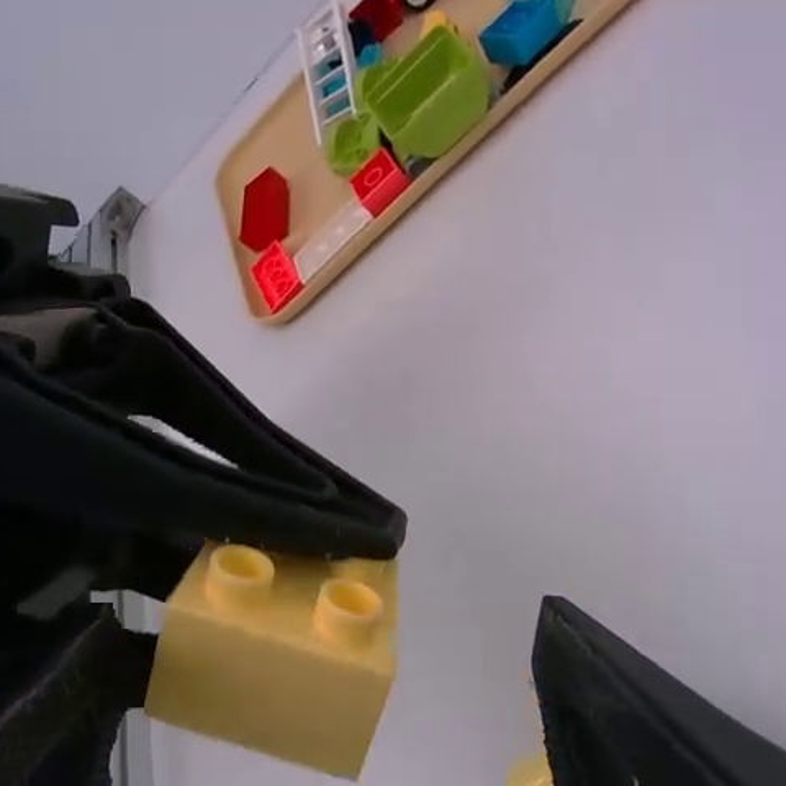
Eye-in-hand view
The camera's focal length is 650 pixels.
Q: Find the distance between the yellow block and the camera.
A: 8.4 cm.
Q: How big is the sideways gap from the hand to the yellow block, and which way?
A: Left by 0.8 cm.
